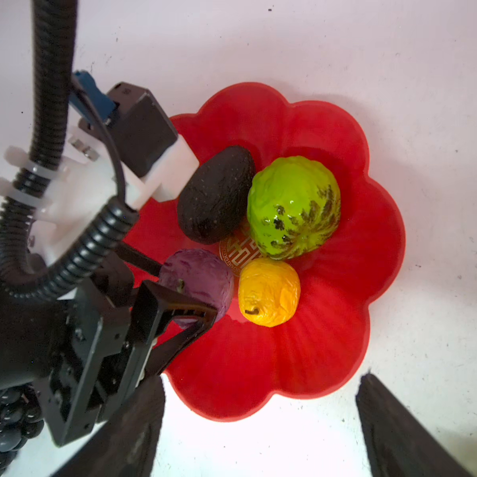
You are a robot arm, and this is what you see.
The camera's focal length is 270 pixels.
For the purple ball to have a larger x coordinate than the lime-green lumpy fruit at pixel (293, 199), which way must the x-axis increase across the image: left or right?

Left

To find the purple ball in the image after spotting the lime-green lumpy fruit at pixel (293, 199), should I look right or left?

Left

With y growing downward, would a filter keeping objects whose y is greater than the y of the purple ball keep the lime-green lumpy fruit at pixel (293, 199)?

No

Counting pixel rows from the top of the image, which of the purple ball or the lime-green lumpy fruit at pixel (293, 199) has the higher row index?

The purple ball

